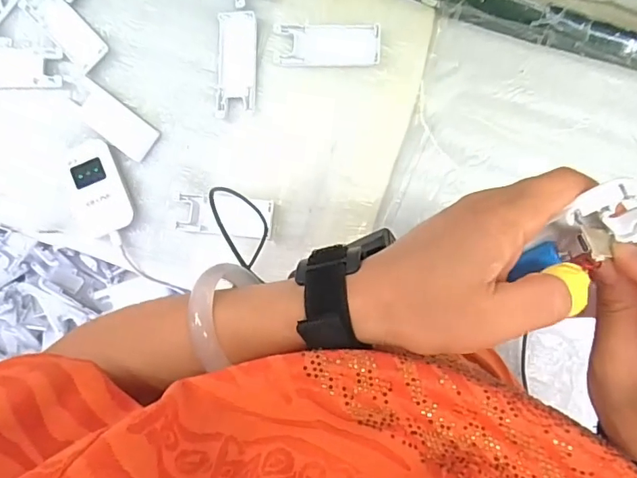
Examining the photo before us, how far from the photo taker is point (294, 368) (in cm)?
21.3

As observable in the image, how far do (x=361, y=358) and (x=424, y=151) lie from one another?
1.064 feet

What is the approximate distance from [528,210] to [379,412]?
0.109m

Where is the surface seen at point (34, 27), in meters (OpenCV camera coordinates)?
(-0.308, -0.229, 0.523)

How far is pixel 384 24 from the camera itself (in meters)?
0.489

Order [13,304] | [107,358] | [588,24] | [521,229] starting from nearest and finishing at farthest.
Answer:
[521,229] → [107,358] → [588,24] → [13,304]

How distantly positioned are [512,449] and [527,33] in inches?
16.54

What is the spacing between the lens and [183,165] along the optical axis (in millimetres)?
515

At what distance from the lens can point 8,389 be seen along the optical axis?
0.663 ft

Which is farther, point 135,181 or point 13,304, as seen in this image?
point 13,304

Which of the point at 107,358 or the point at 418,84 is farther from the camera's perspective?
the point at 418,84

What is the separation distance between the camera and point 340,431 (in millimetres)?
197

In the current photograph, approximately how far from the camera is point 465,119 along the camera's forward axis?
48.8cm

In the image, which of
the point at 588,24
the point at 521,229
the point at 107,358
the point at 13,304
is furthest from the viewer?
the point at 13,304

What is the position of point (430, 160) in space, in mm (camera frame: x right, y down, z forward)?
(115, -80, 494)

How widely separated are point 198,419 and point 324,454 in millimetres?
54

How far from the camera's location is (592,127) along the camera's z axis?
474mm

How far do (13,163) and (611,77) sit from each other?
0.622 m

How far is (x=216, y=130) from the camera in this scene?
0.506 meters

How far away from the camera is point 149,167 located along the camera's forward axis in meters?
0.518

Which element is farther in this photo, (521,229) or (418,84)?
(418,84)

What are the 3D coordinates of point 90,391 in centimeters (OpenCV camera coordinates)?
(-10.1, 6.7, 21.3)

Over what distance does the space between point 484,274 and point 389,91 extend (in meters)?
0.329
